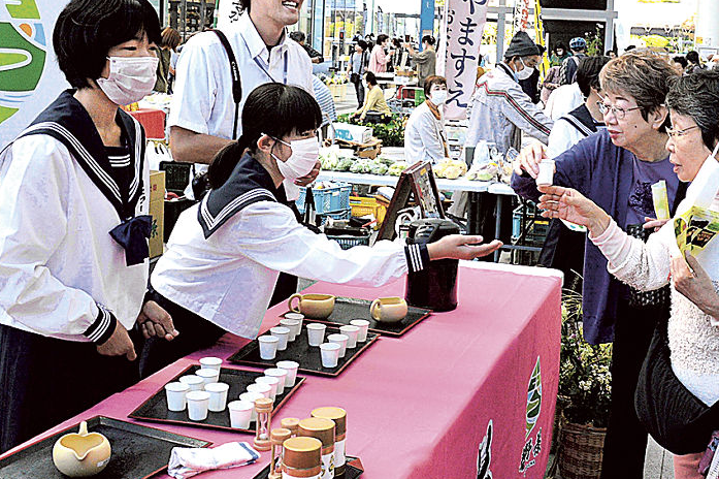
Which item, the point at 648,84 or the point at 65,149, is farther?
the point at 648,84

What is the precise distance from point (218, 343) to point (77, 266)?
0.47 meters

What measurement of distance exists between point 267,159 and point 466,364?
716 millimetres

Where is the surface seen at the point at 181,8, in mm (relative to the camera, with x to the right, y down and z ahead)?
(-3925, -5071, 21685)

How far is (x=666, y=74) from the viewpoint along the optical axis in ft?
9.17

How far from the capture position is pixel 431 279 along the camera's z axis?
9.76ft

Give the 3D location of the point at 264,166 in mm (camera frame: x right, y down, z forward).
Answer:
(-236, -181, 2451)

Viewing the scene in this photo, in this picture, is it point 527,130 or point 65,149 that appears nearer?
point 65,149

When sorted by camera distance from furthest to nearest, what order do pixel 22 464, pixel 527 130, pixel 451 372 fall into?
pixel 527 130 > pixel 451 372 > pixel 22 464

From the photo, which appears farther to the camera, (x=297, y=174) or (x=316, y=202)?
(x=316, y=202)

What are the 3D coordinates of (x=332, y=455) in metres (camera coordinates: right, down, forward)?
(-0.05, 0.37, 1.68)

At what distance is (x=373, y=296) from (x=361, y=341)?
587mm

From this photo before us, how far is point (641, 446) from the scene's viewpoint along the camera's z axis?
9.50ft

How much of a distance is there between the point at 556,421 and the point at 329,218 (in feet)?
10.6

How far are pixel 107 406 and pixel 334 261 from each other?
0.65 m

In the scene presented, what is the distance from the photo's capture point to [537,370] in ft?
10.5

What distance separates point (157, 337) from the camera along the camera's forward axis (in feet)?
7.82

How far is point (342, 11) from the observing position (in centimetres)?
3109

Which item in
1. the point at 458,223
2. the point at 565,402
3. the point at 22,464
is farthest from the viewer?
the point at 565,402

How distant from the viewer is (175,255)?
8.14ft

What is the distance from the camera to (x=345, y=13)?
31.3 m

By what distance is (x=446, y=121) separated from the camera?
927cm

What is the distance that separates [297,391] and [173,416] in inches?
12.5
